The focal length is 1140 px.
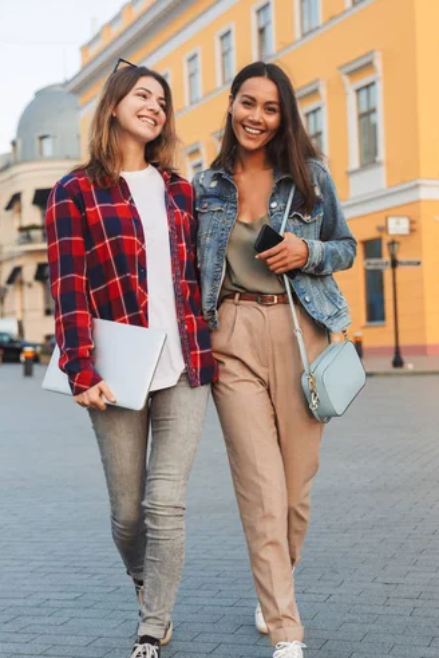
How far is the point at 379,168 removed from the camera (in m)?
29.7

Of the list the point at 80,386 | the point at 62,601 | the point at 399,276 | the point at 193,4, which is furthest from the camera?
the point at 193,4

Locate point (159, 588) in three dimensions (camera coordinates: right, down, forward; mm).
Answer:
(-200, 870, 3824)

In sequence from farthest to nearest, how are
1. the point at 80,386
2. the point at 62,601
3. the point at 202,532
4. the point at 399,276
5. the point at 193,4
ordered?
the point at 193,4 → the point at 399,276 → the point at 202,532 → the point at 62,601 → the point at 80,386

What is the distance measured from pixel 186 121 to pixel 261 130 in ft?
126

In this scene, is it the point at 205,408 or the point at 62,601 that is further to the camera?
the point at 62,601

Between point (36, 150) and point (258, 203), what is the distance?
63.2 metres

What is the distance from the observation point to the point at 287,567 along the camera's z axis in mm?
3913

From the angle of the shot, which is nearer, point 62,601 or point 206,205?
point 206,205

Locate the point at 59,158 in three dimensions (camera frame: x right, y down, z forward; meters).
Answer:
(-8.89, -9.45, 63.90)

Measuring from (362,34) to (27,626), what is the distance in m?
27.5

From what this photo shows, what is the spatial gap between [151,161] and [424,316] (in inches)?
953

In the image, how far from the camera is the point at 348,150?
31131 mm

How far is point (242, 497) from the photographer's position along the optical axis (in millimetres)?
3961

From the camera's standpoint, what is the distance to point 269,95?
4.04 m

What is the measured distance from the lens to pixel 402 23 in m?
28.6

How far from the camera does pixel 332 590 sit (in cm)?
513

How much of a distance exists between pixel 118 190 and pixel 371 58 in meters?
26.9

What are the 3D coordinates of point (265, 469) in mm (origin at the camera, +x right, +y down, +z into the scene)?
(158, 482, 3919)

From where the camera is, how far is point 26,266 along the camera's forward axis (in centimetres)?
6383

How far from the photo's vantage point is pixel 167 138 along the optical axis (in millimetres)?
4167

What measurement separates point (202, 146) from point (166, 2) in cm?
554

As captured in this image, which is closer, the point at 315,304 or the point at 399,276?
the point at 315,304
